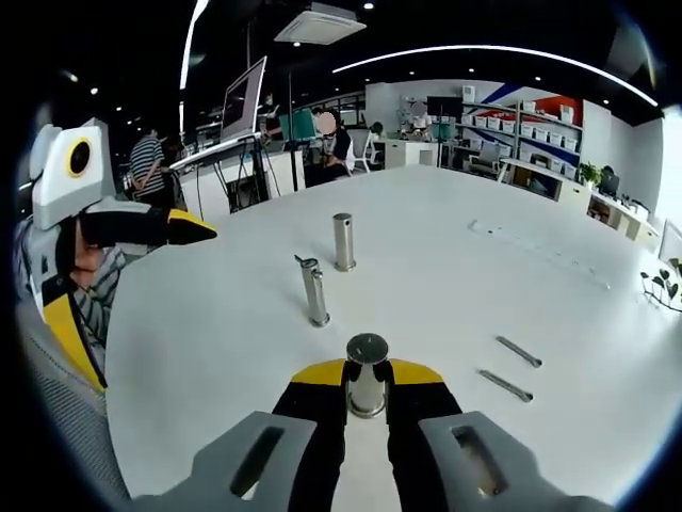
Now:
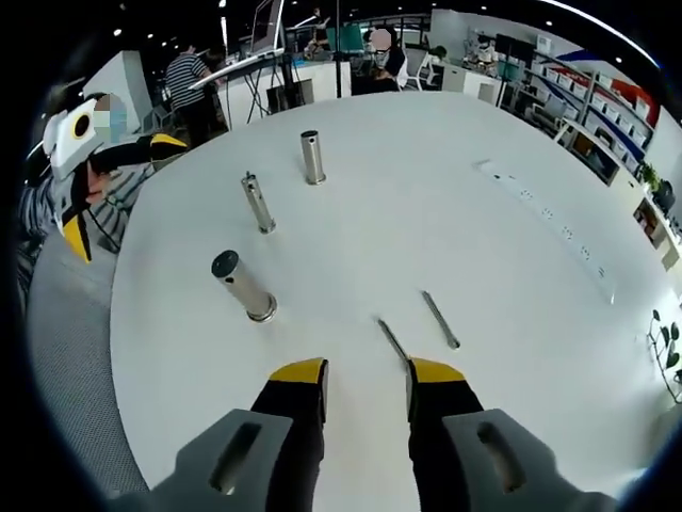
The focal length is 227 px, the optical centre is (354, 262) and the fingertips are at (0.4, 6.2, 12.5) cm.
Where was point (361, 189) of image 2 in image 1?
[395, 268]
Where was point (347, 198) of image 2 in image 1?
[388, 278]
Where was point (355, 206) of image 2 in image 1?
[399, 284]
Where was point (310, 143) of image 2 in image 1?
[345, 226]
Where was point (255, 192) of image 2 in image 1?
[316, 278]
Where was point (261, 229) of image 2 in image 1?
[314, 323]
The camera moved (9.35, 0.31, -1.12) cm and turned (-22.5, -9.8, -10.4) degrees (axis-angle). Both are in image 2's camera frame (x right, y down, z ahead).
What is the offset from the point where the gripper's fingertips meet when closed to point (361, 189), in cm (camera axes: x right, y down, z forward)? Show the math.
In image 1: (395, 268)
Lens distortion: small
Without the rotation = (395, 268) rotated by (22.5, 9.8, 10.4) degrees = (448, 186)
Disparity in x = 448 − 361 = 87 px
Pixels from centre = 448 − 354 = 94 px
Depth = (focal length × move right − pixels from centre × move ahead) / disparity = (227 × 9.35 − 94 × (-1.12)) / 87 = (2122.45 − (-105.28)) / 87 = 2227.73 / 87 = 25.6 cm
Right of the camera ≈ 0.8 cm
Down from the camera ≈ -8.5 cm
From the fingertips = (right, down, depth) − fingertips = (0.8, -8.5, 25.6) − (0.4, 6.2, 12.5) = (0.4, -14.7, 13.1) cm
Between the fingers? no
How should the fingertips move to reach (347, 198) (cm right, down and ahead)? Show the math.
In image 1: (388, 278)
Lens distortion: small
Without the rotation = (388, 278) rotated by (22.5, 9.8, 10.4) degrees = (437, 196)
Disparity in x = 437 − 347 = 90 px
Pixels from centre = 437 − 354 = 83 px
Depth = (focal length × move right − pixels from centre × move ahead) / disparity = (227 × 9.35 − 83 × (-1.12)) / 90 = (2122.45 − (-92.96)) / 90 = 2215.41 / 90 = 24.6 cm
Right of the camera = (x − centre x) × depth / focal length = (347 − 354) × 24.6 / 227 = -0.8 cm
Down from the camera = (y − centre y) × depth / focal length = (198 − 262) × 24.6 / 227 = -6.9 cm
From the fingertips = (right, down, depth) − fingertips = (-0.8, -6.9, 24.6) − (0.4, 6.2, 12.5) = (-1.2, -13.1, 12.1) cm
Between the fingers? no
